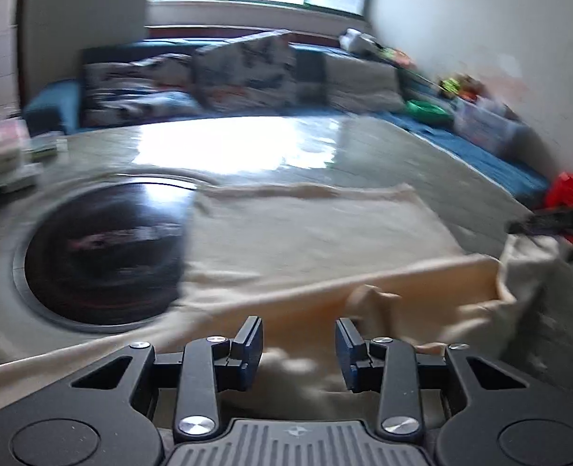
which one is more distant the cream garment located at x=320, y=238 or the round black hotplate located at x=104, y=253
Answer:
The cream garment
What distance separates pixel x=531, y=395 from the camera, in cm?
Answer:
5.8 cm
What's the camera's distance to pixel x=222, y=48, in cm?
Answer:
176.3 cm
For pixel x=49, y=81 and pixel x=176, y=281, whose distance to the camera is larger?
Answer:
Pixel x=49, y=81
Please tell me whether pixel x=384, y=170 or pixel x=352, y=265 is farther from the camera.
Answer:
Pixel x=384, y=170
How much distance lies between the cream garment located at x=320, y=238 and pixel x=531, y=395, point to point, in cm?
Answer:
28.2 cm
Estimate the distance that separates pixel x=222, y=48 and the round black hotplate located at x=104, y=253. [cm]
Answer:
184.0 cm
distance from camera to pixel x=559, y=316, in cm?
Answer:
28.0 cm
